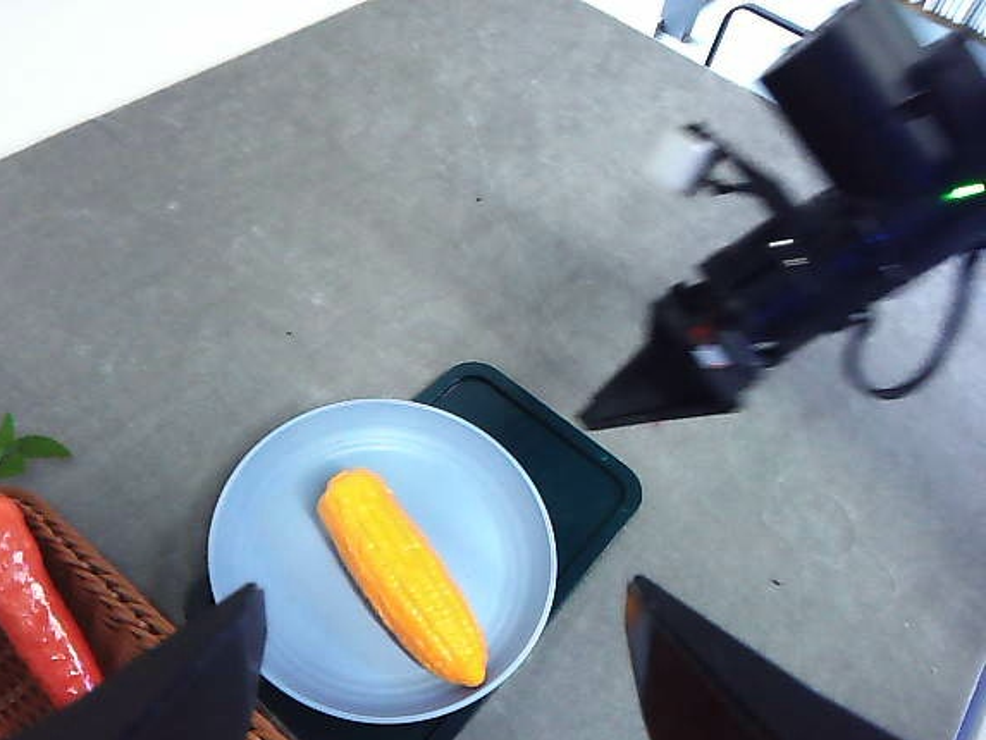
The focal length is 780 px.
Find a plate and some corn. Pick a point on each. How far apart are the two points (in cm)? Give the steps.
Plate: at (329, 654), depth ≈ 44.2 cm
Corn: at (391, 560), depth ≈ 43.7 cm
Offset across the image ≈ 6.4 cm
Depth offset = 44.2 − 43.7 = 0.5 cm
Straight-line distance = √(offset across the image² + depth offset²) = √(6.4² + 0.5²) = 6.4 cm
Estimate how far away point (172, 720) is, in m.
0.090
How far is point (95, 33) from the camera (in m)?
0.652
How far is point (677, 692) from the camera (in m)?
0.099
